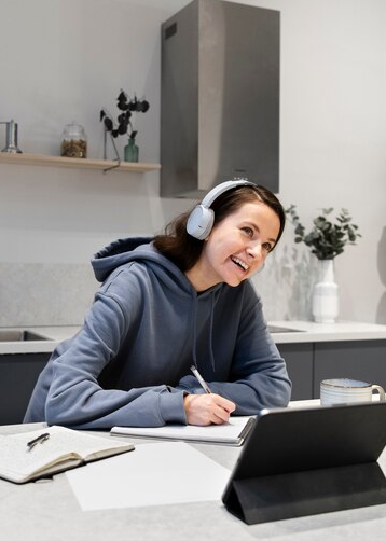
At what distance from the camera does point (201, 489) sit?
1043 millimetres

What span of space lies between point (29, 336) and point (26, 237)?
48cm

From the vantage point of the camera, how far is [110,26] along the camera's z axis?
338cm

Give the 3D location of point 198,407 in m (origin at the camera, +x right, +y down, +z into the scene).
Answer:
(0.01, 0.28, 1.44)

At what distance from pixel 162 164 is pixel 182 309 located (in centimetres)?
186

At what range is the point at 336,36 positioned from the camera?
4.02 metres

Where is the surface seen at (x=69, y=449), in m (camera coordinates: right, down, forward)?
(-0.20, 0.29, 1.17)

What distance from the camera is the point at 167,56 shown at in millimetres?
3432

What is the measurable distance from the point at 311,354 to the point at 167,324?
157 cm

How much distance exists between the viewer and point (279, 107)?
141 inches

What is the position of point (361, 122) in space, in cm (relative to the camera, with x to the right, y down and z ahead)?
(96, -84, 409)

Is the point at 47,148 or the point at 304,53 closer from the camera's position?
the point at 47,148

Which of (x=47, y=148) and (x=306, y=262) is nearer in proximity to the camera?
(x=47, y=148)

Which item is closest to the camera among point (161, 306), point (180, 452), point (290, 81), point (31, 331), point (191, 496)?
point (191, 496)

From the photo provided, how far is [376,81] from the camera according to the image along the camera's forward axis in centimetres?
416

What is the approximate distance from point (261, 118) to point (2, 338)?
153 cm

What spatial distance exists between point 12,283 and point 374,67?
95.8 inches

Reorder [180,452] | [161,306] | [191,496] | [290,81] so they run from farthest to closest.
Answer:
[290,81], [161,306], [180,452], [191,496]

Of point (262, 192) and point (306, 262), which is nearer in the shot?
point (262, 192)

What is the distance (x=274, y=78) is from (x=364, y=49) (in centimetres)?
104

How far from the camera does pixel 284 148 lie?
12.6ft

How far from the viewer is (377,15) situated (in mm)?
4183

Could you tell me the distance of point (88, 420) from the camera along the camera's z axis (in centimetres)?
140
